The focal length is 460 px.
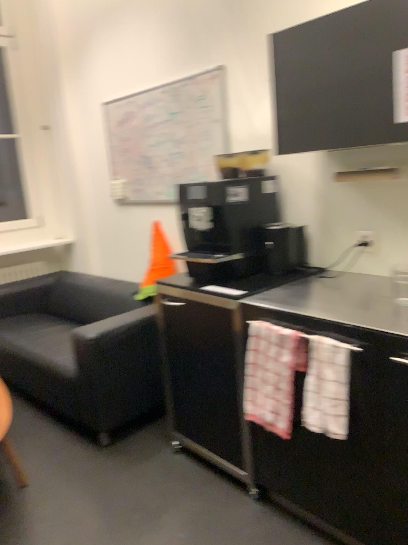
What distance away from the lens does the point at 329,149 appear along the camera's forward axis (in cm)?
167

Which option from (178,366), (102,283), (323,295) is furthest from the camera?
(102,283)

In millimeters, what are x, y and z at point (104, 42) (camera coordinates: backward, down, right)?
(-3342, -1639, -726)

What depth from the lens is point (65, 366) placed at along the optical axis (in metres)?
2.57

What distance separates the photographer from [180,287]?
6.66ft

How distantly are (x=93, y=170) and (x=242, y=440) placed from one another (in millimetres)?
2555

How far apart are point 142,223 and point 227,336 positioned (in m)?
1.49

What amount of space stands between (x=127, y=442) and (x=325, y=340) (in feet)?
4.81

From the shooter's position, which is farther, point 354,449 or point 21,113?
point 21,113

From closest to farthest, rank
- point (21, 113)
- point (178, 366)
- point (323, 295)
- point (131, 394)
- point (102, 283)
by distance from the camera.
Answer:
1. point (323, 295)
2. point (178, 366)
3. point (131, 394)
4. point (102, 283)
5. point (21, 113)

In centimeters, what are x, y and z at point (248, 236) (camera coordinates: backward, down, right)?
(-218, -14, 22)

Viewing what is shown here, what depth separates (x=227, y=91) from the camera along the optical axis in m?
2.46

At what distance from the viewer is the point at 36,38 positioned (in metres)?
3.46

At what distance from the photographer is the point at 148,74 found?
295 centimetres

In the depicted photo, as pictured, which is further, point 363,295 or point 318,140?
point 363,295

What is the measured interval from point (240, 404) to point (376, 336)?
0.65m

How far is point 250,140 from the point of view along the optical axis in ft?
7.64

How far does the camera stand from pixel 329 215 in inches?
83.6

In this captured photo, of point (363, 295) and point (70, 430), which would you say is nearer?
point (363, 295)

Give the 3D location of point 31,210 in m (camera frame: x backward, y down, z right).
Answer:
(-3.94, -0.48, -1.48)

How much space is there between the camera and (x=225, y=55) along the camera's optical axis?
8.05 ft

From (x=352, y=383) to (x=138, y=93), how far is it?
2.24 m

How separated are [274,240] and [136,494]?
131cm
